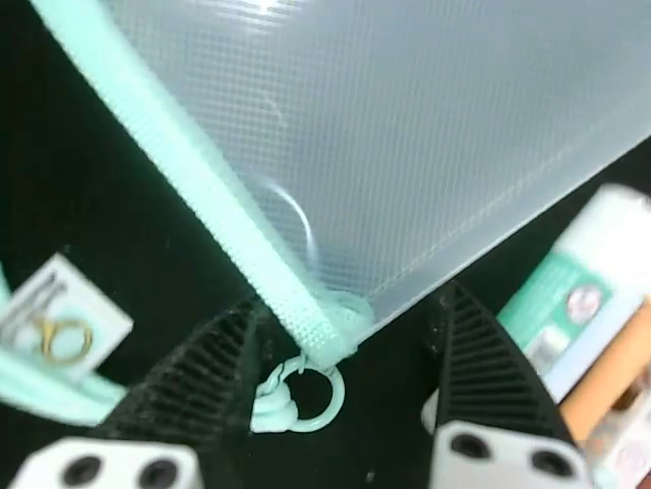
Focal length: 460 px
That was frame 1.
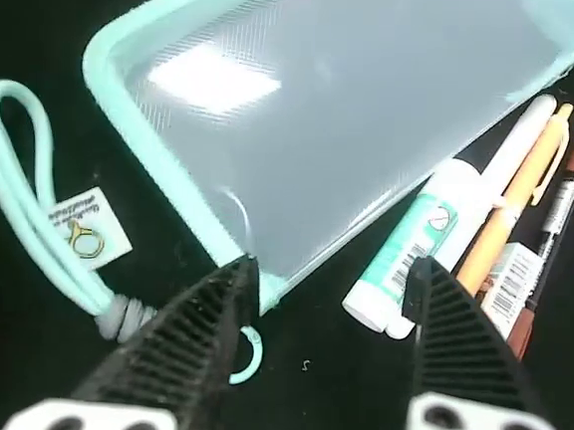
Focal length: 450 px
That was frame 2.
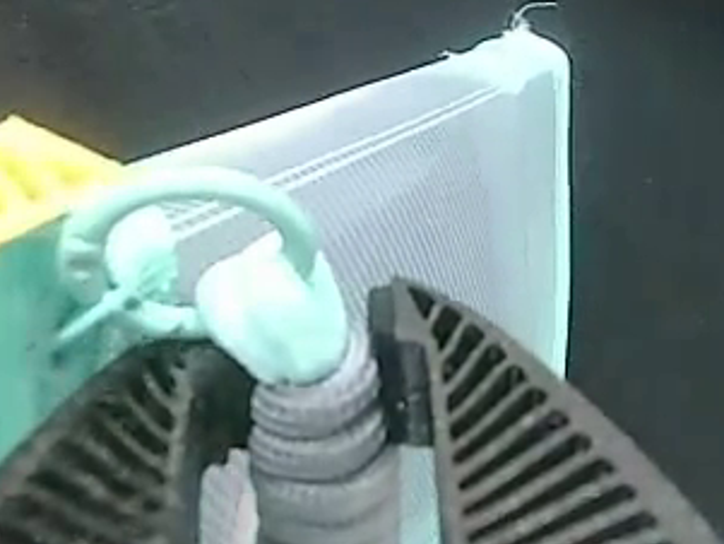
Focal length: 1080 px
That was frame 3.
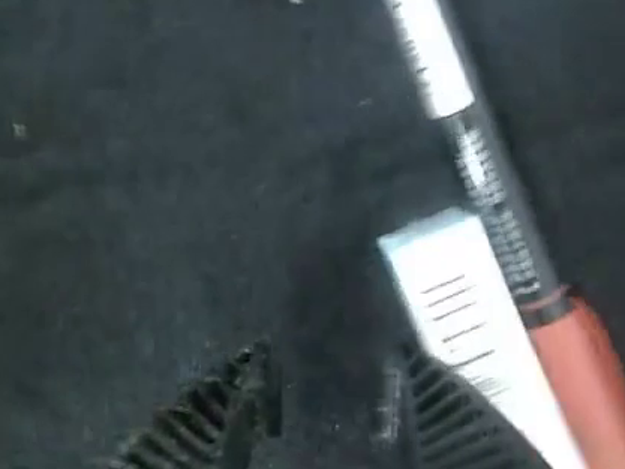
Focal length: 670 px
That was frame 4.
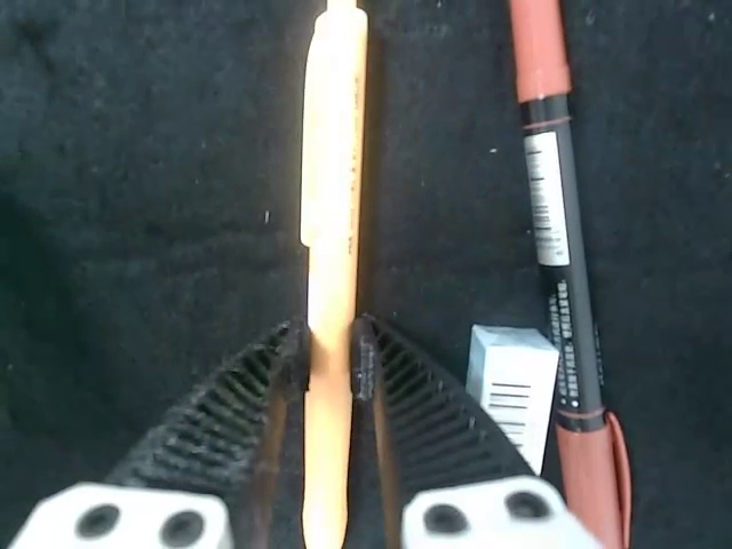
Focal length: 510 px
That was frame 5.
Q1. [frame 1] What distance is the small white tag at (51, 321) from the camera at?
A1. 14 centimeters.

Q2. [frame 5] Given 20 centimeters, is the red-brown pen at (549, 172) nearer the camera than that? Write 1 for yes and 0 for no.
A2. 1

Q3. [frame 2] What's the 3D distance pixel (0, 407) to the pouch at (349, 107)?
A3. 19 centimeters.

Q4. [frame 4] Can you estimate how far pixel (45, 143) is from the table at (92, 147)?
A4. 1 centimeter.

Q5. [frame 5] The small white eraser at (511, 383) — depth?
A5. 13 centimeters.

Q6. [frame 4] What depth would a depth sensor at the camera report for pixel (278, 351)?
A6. 14 centimeters.

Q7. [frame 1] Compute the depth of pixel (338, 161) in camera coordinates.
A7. 14 centimeters.

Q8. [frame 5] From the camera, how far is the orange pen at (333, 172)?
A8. 12 centimeters.

